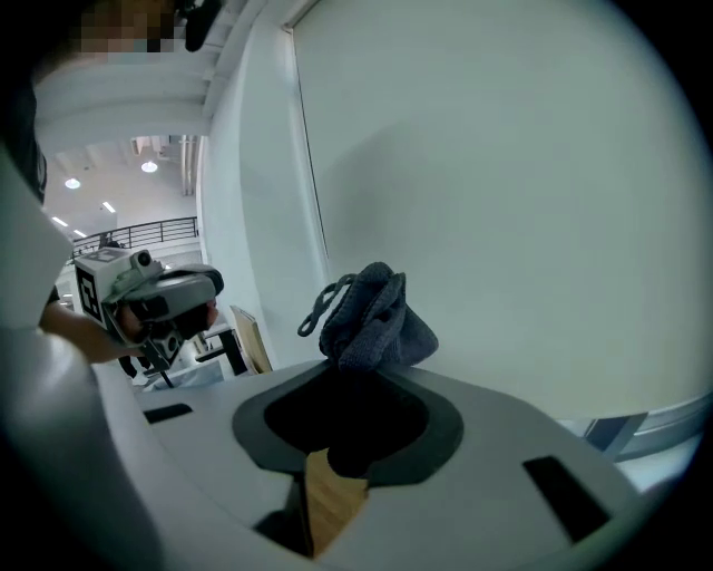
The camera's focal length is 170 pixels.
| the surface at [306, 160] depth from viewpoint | 48.0 centimetres |
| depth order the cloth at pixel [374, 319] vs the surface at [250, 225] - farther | The surface at [250, 225] |
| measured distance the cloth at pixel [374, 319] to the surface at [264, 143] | 61.6 centimetres |
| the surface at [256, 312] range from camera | 43.5 centimetres |
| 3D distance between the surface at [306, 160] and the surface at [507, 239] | 59.2 centimetres |
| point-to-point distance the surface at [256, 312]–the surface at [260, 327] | 4.5 centimetres |
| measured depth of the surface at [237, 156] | 35.4 centimetres |
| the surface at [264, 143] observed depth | 39.9 centimetres |
